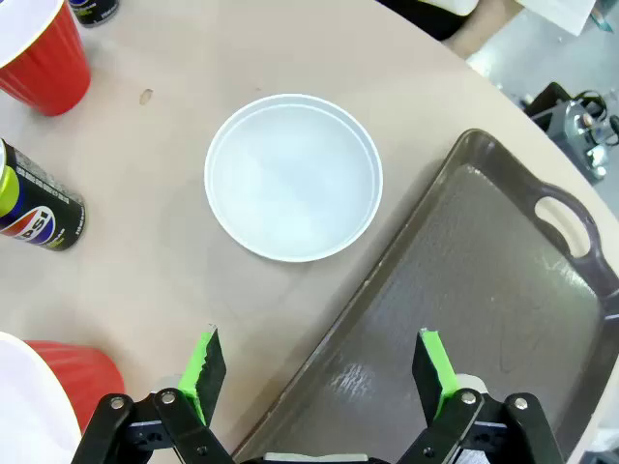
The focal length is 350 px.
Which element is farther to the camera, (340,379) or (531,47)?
(531,47)

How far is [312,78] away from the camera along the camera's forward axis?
0.284 m

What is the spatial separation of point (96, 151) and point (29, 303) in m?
0.140

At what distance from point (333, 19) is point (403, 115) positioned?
124 millimetres

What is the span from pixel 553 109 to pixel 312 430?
1375 millimetres

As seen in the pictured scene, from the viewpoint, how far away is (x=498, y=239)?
0.909ft

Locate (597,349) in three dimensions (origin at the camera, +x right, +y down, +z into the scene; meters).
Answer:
(0.309, 0.119, 0.273)

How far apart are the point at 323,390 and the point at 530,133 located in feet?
1.055

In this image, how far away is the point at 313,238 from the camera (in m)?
0.258

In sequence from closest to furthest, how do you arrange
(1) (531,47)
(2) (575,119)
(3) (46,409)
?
1. (3) (46,409)
2. (2) (575,119)
3. (1) (531,47)

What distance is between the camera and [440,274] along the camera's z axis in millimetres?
264

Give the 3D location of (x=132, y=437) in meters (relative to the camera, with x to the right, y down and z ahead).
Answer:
(-0.052, 0.058, 0.082)

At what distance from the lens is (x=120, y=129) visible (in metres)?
0.254

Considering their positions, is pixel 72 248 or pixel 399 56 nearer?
pixel 72 248

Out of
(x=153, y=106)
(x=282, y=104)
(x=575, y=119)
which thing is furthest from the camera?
(x=575, y=119)

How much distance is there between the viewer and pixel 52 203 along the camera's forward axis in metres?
0.184

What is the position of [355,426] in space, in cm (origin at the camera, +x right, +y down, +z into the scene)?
(3.4, 14.1, 23.6)

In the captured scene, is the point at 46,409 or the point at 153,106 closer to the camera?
the point at 46,409

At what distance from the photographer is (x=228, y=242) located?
0.824ft

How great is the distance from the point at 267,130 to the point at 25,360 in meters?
0.217

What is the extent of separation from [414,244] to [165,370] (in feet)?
0.693

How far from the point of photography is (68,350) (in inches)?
6.84

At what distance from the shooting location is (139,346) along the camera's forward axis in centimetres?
22.9
